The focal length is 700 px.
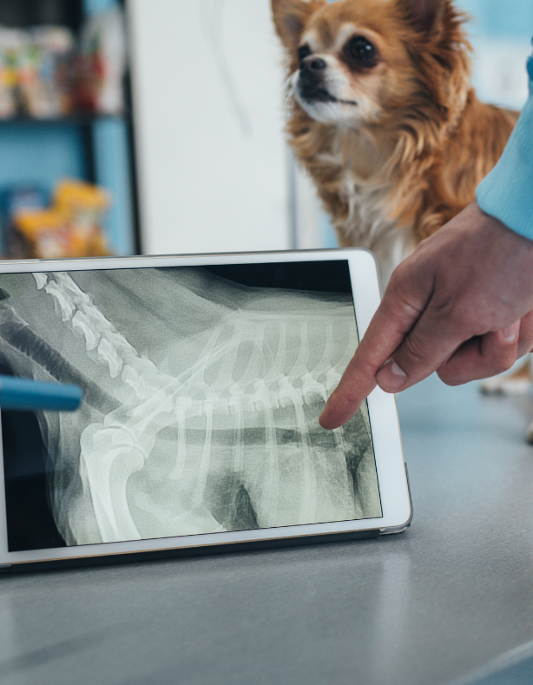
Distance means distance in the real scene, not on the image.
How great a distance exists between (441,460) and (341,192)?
29cm

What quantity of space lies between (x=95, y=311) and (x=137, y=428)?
87 mm

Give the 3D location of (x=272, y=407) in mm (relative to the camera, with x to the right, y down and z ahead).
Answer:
(4, 45, 482)

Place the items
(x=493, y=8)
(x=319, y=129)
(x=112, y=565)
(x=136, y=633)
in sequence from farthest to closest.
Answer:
(x=493, y=8) → (x=319, y=129) → (x=112, y=565) → (x=136, y=633)

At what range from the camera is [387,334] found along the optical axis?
1.41 feet

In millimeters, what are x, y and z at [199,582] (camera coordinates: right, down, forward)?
(-39, 140, 410)

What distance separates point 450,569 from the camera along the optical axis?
0.42 meters

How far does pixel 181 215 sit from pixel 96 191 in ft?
1.32

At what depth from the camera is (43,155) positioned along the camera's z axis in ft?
7.56

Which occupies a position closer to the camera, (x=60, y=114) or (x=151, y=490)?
(x=151, y=490)

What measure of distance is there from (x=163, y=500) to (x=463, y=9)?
0.53 m

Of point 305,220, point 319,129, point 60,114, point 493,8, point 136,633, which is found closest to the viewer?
point 136,633

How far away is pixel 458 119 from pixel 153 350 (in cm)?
38

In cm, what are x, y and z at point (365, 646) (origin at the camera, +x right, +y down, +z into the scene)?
(5, 15, 34)

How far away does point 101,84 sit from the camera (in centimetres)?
206

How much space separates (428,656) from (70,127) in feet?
7.56

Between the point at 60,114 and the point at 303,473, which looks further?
the point at 60,114

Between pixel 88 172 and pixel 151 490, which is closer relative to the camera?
pixel 151 490

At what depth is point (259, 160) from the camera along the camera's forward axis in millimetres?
1707

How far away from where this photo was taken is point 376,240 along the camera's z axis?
0.71 metres

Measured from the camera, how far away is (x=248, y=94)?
1.37m

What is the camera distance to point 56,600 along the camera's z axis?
394 millimetres

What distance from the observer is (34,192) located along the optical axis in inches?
86.0
